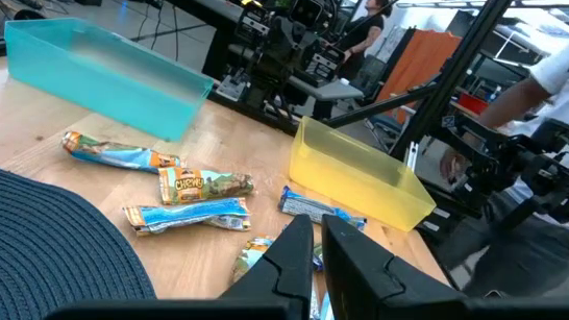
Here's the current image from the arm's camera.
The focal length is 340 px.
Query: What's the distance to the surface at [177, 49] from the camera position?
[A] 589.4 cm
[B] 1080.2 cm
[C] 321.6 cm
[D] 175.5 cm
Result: C
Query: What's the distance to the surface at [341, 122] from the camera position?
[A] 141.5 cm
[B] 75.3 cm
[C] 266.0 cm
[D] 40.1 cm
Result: B
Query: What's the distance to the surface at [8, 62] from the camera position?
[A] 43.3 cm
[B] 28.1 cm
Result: A
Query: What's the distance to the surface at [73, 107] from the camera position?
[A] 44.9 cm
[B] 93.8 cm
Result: A
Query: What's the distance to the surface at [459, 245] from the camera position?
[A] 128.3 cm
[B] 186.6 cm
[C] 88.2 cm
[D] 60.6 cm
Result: C
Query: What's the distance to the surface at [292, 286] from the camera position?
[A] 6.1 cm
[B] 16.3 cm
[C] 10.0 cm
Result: A
